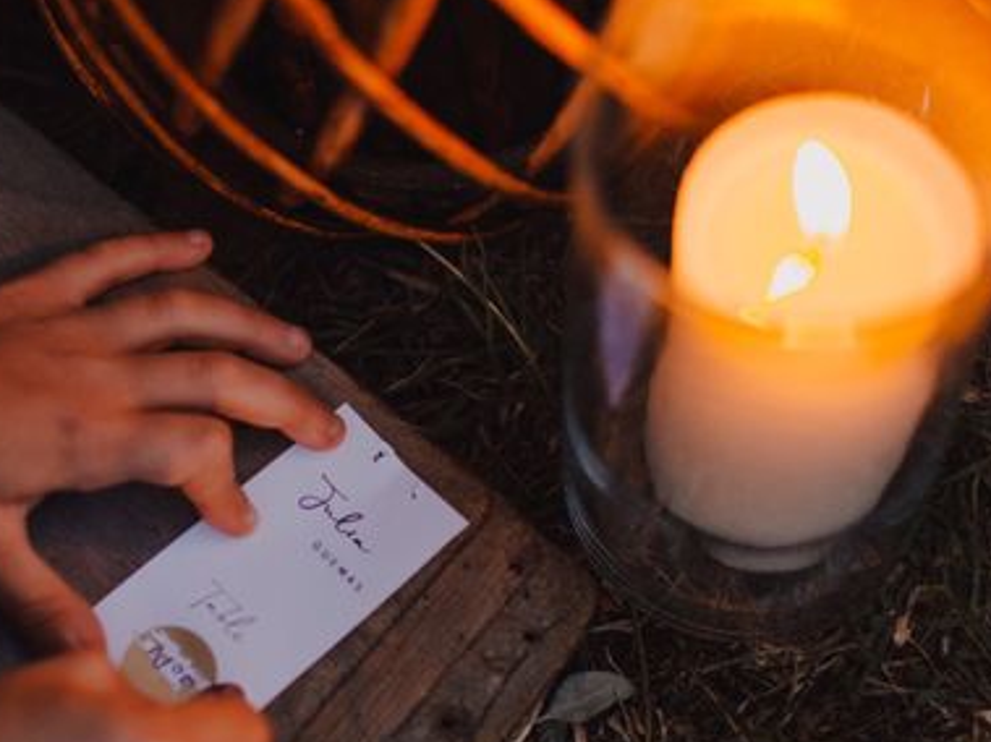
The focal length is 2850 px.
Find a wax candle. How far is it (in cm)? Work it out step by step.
Pixel: (804, 322)
Edge pixels: (736, 563), (861, 103)
Apparent size = sqrt((861 - 736)**2 + (563 - 103)**2) = 477 px
Physical size ~ 11.2 cm
Distance from the camera = focal length * physical size / apparent size = 2850 * 11.2 / 477 = 66.9 cm
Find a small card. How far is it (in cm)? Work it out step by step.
Pixel: (278, 573)
Edge pixels: (124, 672), (422, 482)
Apparent size = sqrt((422 - 124)**2 + (672 - 482)**2) = 353 px
Physical size ~ 9.1 cm
Distance from the camera = focal length * physical size / apparent size = 2850 * 9.1 / 353 = 73.5 cm
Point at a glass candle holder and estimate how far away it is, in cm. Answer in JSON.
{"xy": [785, 265], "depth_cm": 66.1}
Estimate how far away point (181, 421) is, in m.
0.71
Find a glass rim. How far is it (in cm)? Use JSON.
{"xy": [775, 335], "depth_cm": 61.1}
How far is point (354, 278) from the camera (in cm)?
83.1
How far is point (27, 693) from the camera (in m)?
0.66
